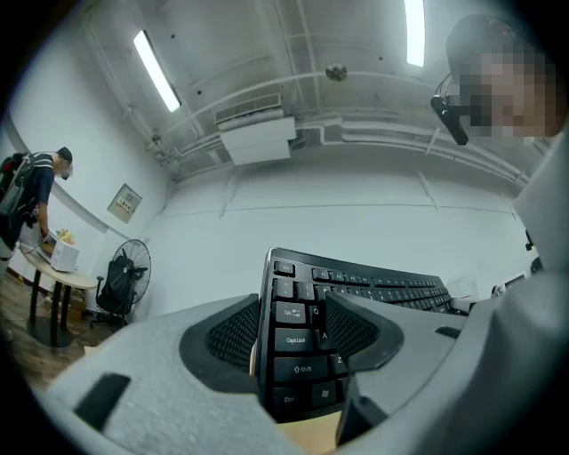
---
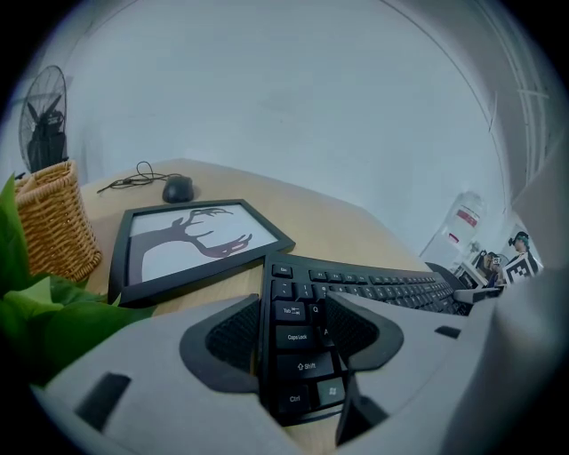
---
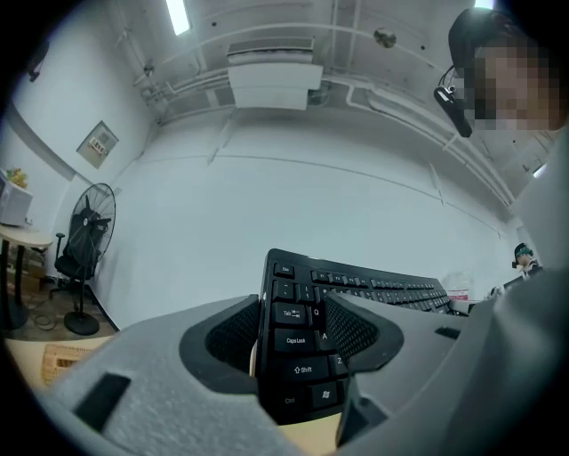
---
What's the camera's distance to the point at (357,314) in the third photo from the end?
The point at (357,314) in the third photo from the end sits about 58 mm away.

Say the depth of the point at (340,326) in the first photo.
About 70 mm.

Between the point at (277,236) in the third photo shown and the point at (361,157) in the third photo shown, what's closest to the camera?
The point at (277,236) in the third photo shown, it seems.

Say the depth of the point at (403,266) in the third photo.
851 mm from the camera.

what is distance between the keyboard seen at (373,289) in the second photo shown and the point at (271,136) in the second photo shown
Close to 588 mm.

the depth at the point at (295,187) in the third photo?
The camera is 1125 mm from the point at (295,187) in the third photo.

